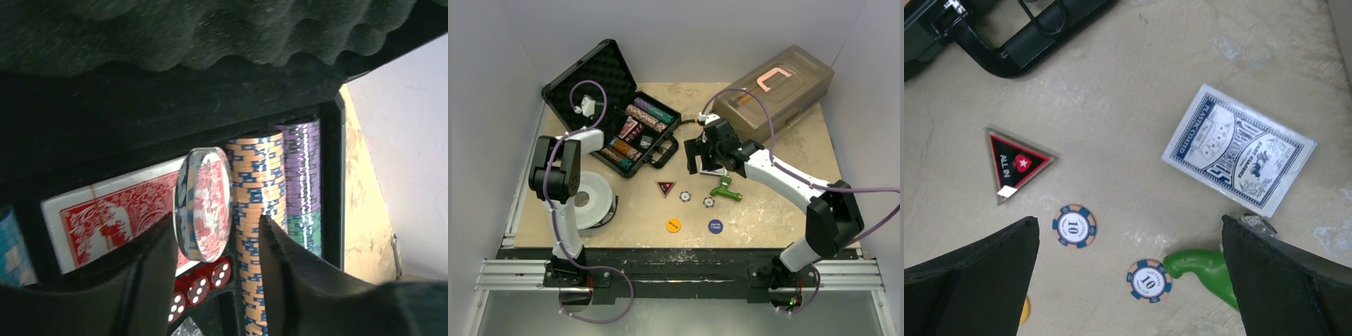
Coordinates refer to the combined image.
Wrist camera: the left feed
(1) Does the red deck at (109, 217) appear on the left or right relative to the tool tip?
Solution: left
